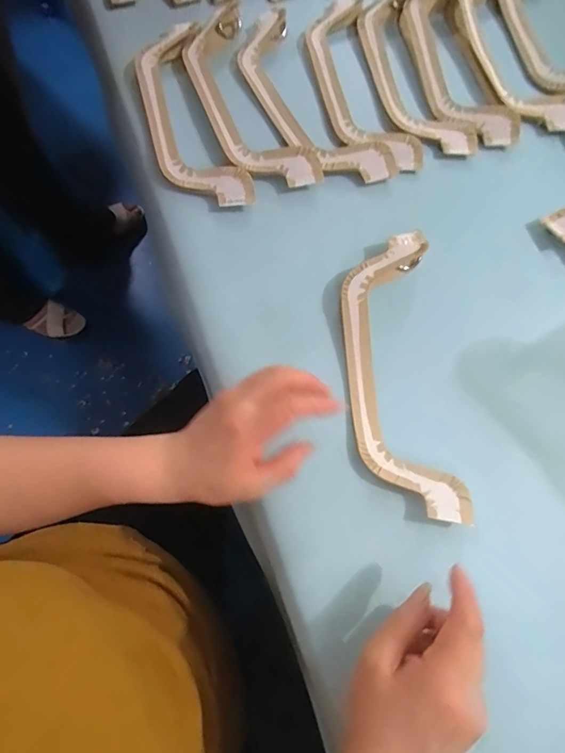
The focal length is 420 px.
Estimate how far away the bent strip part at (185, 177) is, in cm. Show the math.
Edges: (175, 25), (238, 207)
Physical span ~ 20.6 cm
Span in the image = sqrt((238 - 175)**2 + (207 - 25)**2) = 193 px
Distance from the camera = focal length * physical span / span in the image = 420 * 20.6 / 193 = 44.8 cm
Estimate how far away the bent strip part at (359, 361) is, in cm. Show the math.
Edges: (391, 237), (439, 522)
Physical span ~ 25.6 cm
Span in the image = sqrt((439 - 391)**2 + (522 - 237)**2) = 289 px
Distance from the camera = focal length * physical span / span in the image = 420 * 25.6 / 289 = 37.2 cm
